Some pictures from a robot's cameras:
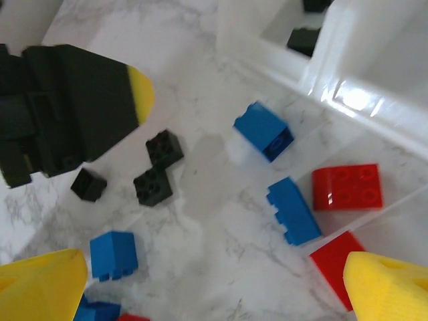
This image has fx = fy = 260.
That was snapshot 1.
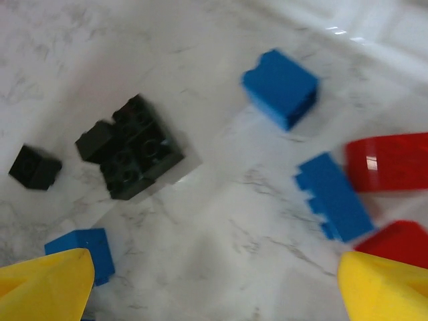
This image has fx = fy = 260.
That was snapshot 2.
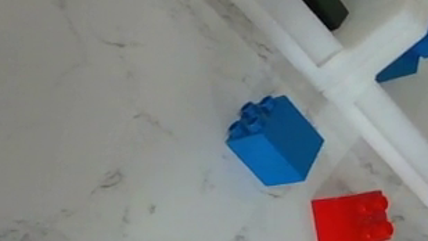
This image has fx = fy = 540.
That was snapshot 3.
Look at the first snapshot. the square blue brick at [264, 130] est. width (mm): 31
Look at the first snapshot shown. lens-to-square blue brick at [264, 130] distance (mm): 219
